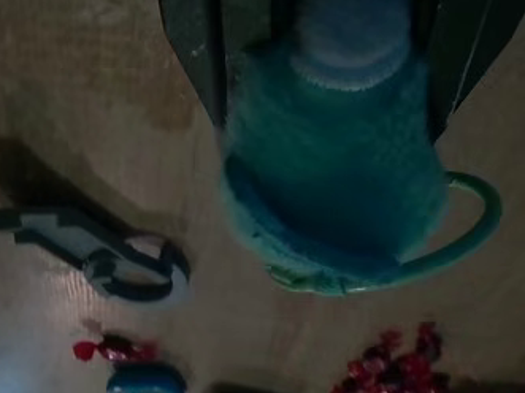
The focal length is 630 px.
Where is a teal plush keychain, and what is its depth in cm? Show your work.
Pixel: (337, 184)
Opposite edges: (224, 129), (423, 63)
Size in pixels = √((423 - 224)² + (129 - 63)²) = 210 px
Physical size ≈ 2.3 cm
Depth = focal length · physical size / size in pixels = 630 · 2.3 / 210 = 6.9 cm
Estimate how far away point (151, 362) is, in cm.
48.2
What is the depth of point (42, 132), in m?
0.294
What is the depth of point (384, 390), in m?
0.477
